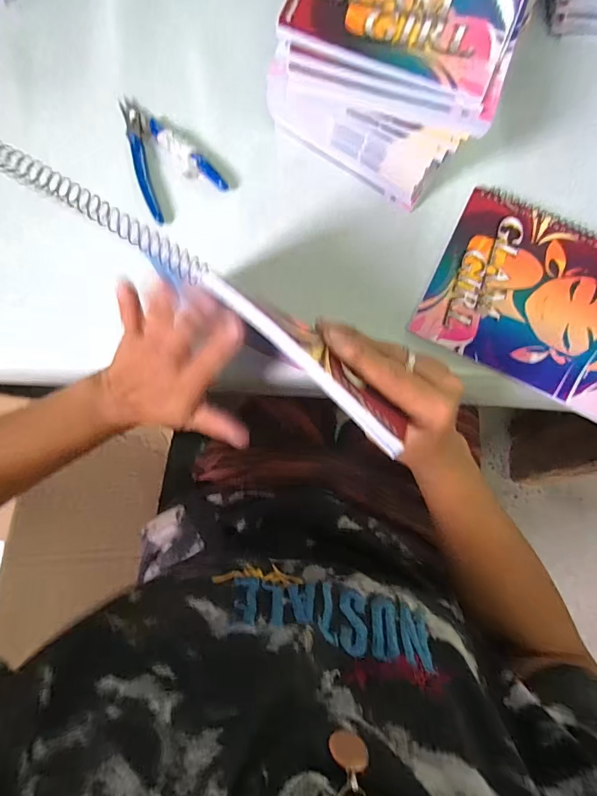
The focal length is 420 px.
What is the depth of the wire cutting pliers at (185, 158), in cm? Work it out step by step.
Edge pixels: (119, 100), (228, 190)
Actual size across the view ≈ 12.6 cm
Apparent size = sqrt((228 - 119)^2 + (190 - 100)^2) = 141 px
Depth = focal length * actual size / apparent size = 420 * 12.6 / 141 = 37.5 cm
